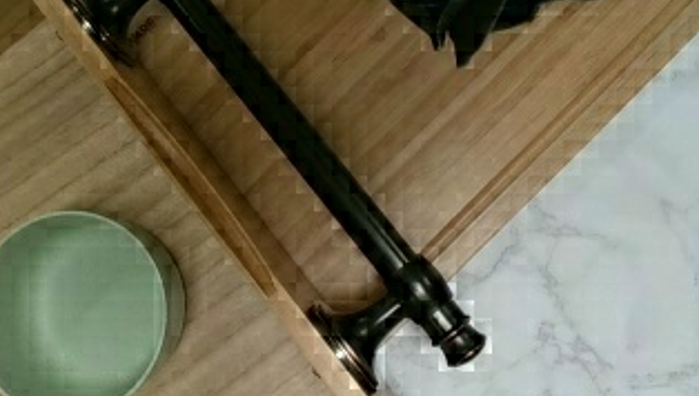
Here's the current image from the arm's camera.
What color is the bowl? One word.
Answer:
Green
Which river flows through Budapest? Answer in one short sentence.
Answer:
The Danube flows through Budapest.
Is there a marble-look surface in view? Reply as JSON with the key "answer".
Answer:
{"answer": "yes"}
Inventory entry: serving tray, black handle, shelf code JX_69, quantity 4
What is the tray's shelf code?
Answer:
The tray's shelf code is JX_69.
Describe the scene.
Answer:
A wooden tray with a glossy black bar handle lies diagonally across the view. A pale green round bowl sits on a wood-grain surface at the lower left, and a white surface with grey marble veining is on the right. A dark, partly visible object is at the top edge.
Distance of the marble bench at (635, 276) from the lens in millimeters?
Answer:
It's about 441 mm away.
